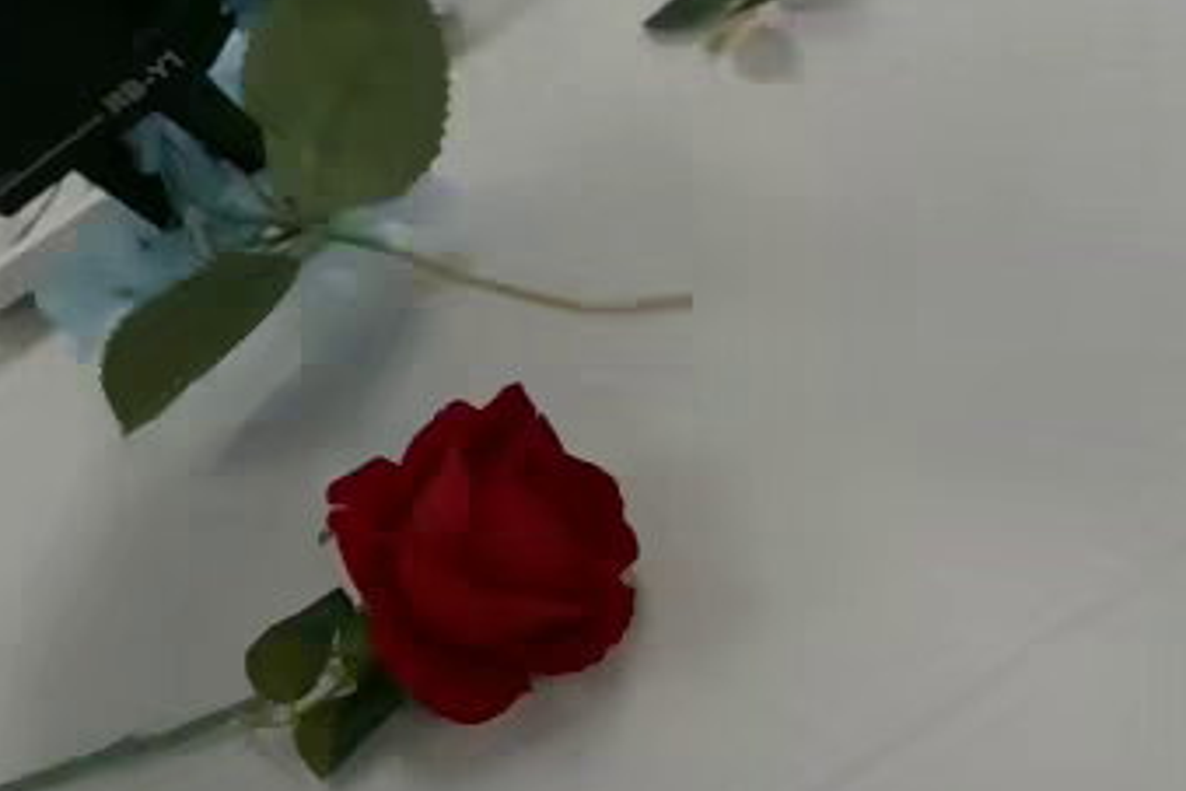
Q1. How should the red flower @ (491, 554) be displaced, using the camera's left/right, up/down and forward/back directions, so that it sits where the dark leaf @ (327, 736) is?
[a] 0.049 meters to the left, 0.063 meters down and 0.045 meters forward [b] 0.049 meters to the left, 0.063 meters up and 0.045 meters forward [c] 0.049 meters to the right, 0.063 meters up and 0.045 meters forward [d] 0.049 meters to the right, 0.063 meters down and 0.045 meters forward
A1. a

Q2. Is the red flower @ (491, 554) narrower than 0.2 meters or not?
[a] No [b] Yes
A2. b

